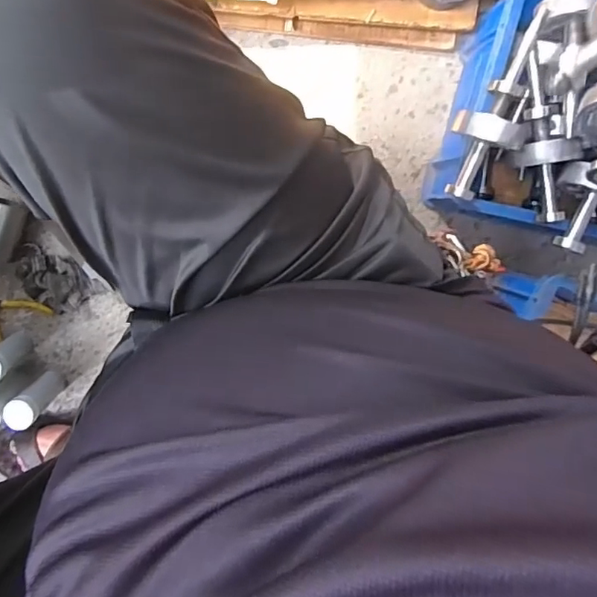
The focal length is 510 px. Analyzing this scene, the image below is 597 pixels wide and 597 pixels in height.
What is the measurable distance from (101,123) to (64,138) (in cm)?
2.4

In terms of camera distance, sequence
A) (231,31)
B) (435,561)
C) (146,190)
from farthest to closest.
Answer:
(231,31)
(146,190)
(435,561)

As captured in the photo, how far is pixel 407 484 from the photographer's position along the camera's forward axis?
0.211 m

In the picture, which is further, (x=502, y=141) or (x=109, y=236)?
(x=502, y=141)

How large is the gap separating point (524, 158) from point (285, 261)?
0.419 meters

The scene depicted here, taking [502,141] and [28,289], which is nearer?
[502,141]

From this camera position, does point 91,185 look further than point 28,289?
No

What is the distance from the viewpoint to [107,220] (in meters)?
0.316

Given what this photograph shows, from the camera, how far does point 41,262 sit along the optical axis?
72.9cm

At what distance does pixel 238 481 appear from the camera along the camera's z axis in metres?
0.237

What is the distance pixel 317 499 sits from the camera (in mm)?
231

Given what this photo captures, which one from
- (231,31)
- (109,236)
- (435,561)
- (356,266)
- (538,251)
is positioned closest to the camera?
(435,561)

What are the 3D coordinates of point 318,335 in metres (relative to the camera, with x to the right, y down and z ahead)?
(0.009, 0.019, 0.290)

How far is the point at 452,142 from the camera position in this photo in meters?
0.755

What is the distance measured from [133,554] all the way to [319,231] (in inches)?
8.64

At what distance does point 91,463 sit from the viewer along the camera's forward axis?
27.6 cm

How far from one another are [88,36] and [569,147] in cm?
55.3

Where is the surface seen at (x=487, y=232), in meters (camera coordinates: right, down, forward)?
(0.281, -0.105, 0.824)

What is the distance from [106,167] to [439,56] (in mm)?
649

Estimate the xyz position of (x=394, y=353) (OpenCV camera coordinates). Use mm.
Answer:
(49, 27, 286)

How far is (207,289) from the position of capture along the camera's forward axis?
0.360 meters

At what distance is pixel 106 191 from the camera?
0.963 ft

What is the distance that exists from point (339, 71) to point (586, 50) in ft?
1.263
